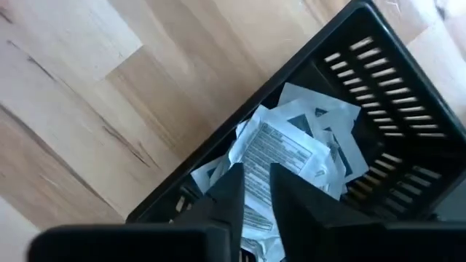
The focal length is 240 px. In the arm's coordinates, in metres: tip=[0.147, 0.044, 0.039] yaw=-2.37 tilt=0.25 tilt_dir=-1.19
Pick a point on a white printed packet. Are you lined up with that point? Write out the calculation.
White printed packet: at (280, 148)
Spot straight below the gripper: (249, 157)
Error right in the image ≈ 0.018 m
Error up in the image ≈ 0.004 m
Image right, in the arm's axes = (cos(yaw), sin(yaw)) = (cos(-2.37), sin(-2.37)) = (-0.717, -0.697)
Image up, in the arm's axes = (-sin(yaw), cos(yaw)) = (0.697, -0.717)
Move = error right × image right + error up × image up = 0.018 × (-0.717, -0.697) + 0.004 × (0.697, -0.717) = (-0.010, -0.015) m
Goal = tip + move = (0.147, 0.044) + (-0.010, -0.015) = (0.137, 0.029) m
Length of the move = √((-0.010)² + (-0.015)²) = 0.018 m
Lined up (within 0.02 m)? 0.018 < 0.02, so yes
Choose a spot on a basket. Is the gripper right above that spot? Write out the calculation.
Basket: at (378, 94)
Spot straight below the gripper: (249, 157)
Error right in the image ≈ 0.082 m
Error up in the image ≈ 0.036 m
Image right, in the arm's axes = (cos(yaw), sin(yaw)) = (cos(-2.37), sin(-2.37)) = (-0.717, -0.697)
Image up, in the arm's axes = (-sin(yaw), cos(yaw)) = (0.697, -0.717)
Move = error right × image right + error up × image up = 0.082 × (-0.717, -0.697) + 0.036 × (0.697, -0.717) = (-0.034, -0.083) m
Goal = tip + move = (0.147, 0.044) + (-0.034, -0.083) = (0.113, -0.039) m
Length of the move = √((-0.034)² + (-0.083)²) = 0.090 m
Lined up (within 0.02 m)? 0.090 ≥ 0.02, so no
